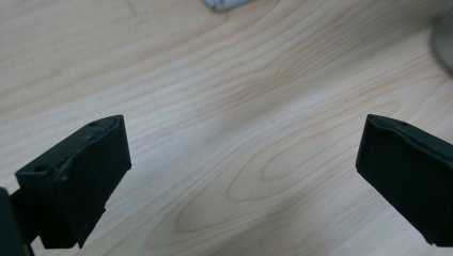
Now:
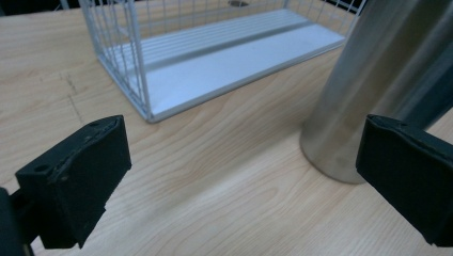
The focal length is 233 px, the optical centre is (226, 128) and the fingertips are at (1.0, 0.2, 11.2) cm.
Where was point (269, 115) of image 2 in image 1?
[382, 6]
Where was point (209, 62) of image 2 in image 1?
out of view
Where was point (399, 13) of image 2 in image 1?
out of view
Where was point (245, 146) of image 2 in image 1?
[349, 45]
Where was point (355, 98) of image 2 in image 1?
out of view
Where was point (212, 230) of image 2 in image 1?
[311, 148]
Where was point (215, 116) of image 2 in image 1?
[304, 6]
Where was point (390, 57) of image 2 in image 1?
out of view
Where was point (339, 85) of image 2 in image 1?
out of view
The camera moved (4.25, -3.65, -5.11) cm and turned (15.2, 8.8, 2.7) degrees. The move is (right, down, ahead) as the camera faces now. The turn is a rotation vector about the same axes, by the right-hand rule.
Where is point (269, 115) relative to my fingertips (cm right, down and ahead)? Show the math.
Match in image 1: (382, 6)
Lens distortion: small
With the camera's turn undone = (382, 6) rotated by (-15.2, -8.8, -2.7) degrees = (320, 78)
Disparity in x = 320 - 269 = 51 px
Pixels from centre = 320 - 226 = 94 px
Depth = (focal length * move right - pixels from centre * move ahead) / disparity = (233 * 4.25 - 94 * (-5.11)) / 51 = (990.25 - (-480.34)) / 51 = 1470.59 / 51 = 28.8 cm
Right of the camera = (x - centre x) * depth / focal length = (269 - 226) * 28.8 / 233 = 5.3 cm
Down from the camera = (y - centre y) * depth / focal length = (115 - 128) * 28.8 / 233 = -1.6 cm
From the fingertips = (right, down, depth) - fingertips = (5.3, -1.6, 28.8) - (1.0, 0.2, 11.2) = (4.3, -1.8, 17.6) cm
If I closed now, would that point be between the fingertips? no
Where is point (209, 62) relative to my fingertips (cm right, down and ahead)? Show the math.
Match in image 1: out of view, so can't triangulate
Depth by eye ≈ 32.1 cm
Right of the camera = (x - centre x) * depth / focal length = (209 - 226) * 32.1 / 233 = -2.3 cm
Down from the camera = (y - centre y) * depth / focal length = (62 - 128) * 32.1 / 233 = -9.1 cm
From the fingertips = (right, down, depth) - fingertips = (-2.3, -9.1, 32.1) - (1.0, 0.2, 11.2) = (-3.3, -9.3, 20.9) cm
If I closed now, would that point be between the fingertips? no
